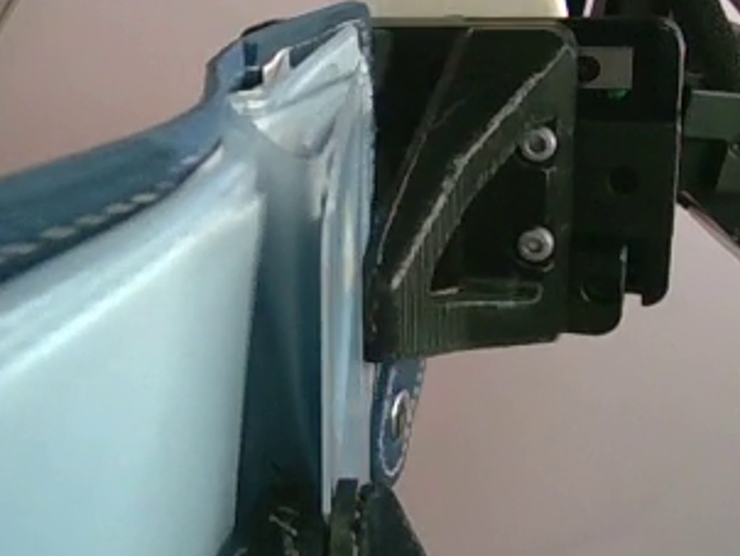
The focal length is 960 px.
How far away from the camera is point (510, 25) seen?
0.637ft

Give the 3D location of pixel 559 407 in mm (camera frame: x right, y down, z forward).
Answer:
(155, 105, 811)

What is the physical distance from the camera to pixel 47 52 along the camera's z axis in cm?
85.5

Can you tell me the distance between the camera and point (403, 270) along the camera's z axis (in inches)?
5.78

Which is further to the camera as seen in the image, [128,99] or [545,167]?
[128,99]

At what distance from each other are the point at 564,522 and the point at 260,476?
769 mm

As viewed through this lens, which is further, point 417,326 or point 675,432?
point 675,432

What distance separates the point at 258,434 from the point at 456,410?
2.421 feet

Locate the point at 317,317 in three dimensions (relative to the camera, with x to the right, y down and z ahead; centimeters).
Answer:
(-0.6, 0.4, 10.1)

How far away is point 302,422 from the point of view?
101 millimetres

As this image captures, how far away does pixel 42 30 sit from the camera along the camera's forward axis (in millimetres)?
852

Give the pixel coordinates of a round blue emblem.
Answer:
(390, 427)

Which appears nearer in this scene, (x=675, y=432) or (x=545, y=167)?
(x=545, y=167)

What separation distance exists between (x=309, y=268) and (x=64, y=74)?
82.4cm

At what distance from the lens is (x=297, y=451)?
0.334 ft

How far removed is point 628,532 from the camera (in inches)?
32.28

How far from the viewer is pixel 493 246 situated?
0.200 meters
